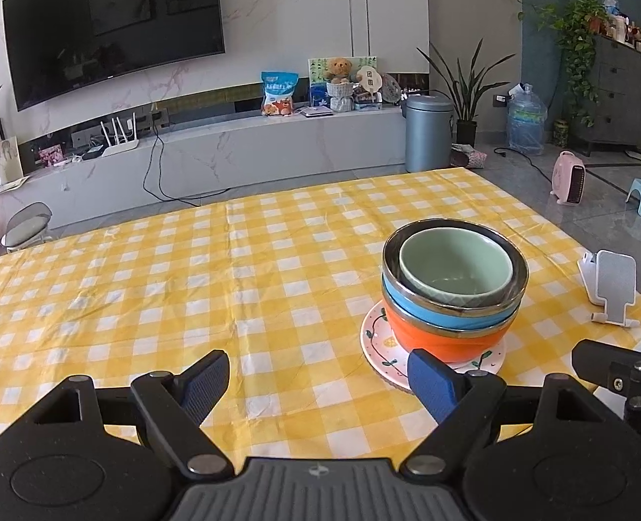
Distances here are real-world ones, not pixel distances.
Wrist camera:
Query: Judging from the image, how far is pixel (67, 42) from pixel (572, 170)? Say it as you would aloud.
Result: two hundred fifty-eight centimetres
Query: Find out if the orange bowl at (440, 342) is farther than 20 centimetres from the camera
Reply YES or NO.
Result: YES
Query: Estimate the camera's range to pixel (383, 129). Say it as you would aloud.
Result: one hundred eighty-eight centimetres
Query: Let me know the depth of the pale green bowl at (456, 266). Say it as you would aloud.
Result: thirty-three centimetres
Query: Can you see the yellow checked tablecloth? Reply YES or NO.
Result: YES
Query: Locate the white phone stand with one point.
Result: (609, 283)
